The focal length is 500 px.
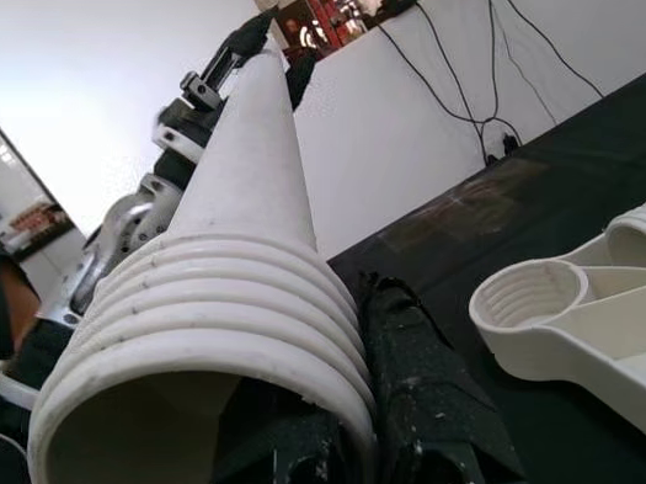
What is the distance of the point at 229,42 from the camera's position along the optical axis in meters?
0.354

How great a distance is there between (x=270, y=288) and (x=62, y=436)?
0.120 feet

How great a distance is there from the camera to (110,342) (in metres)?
0.060

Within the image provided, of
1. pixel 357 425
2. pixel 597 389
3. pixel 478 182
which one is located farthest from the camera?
pixel 478 182

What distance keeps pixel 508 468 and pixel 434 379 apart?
13 millimetres

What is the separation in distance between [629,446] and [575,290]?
3.08 inches

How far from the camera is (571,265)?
0.867 ft

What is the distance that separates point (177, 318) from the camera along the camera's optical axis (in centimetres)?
6.0

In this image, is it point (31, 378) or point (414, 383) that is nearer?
point (414, 383)

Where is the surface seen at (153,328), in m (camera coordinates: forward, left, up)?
(0.060, 0.021, -0.011)

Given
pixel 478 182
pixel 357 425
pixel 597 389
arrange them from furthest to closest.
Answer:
pixel 478 182 → pixel 597 389 → pixel 357 425

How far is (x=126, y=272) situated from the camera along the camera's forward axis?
0.238ft

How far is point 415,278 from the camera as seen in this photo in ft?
1.441

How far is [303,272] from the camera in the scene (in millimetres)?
75

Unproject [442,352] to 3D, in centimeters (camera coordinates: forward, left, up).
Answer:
(7.0, -1.7, -1.5)

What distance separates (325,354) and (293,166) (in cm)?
10.0

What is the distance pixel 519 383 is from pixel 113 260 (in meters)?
0.239

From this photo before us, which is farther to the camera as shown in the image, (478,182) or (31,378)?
(478,182)

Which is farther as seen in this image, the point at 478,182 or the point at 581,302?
the point at 478,182

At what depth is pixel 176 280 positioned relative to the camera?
6.8cm

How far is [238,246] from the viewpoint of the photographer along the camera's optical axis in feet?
0.236

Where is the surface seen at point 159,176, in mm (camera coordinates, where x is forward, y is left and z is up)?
(311, 103, 41)

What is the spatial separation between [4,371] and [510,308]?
29.0 centimetres
